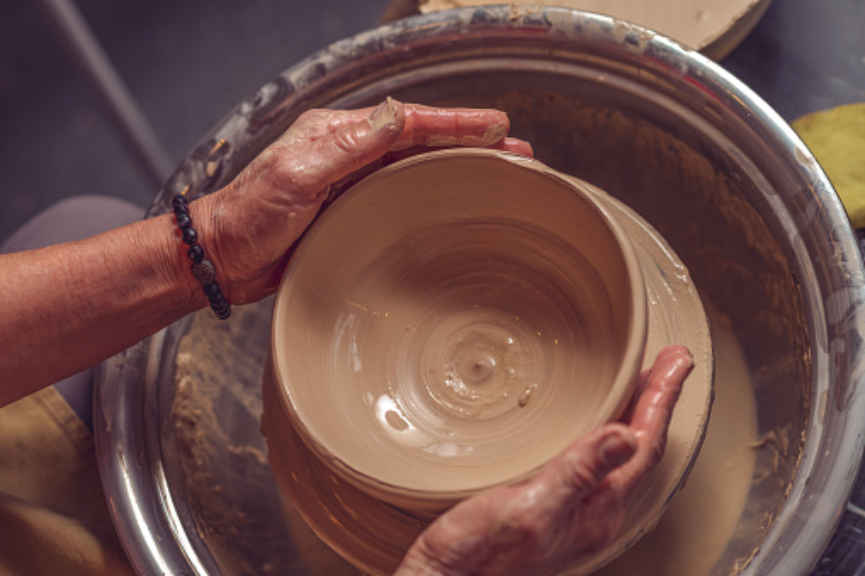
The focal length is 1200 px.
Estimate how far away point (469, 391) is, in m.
0.654
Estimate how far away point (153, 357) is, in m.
0.673
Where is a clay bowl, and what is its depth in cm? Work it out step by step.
Pixel: (456, 327)
Opposite edges: (289, 418), (622, 235)
Apparent size = √((622 − 289)² + (418 − 235)²) = 380 px
Actual size ≈ 20.3 cm
Depth = focal length × actual size / apparent size = 1200 × 20.3 / 380 = 64.1 cm
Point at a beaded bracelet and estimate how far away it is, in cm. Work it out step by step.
Pixel: (199, 260)
Opposite edges: (175, 196), (223, 318)
Apparent size = √((223 − 175)² + (318 − 196)²) = 131 px
Actual size ≈ 7.0 cm
Depth = focal length × actual size / apparent size = 1200 × 7.0 / 131 = 64.1 cm
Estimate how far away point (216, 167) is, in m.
0.695
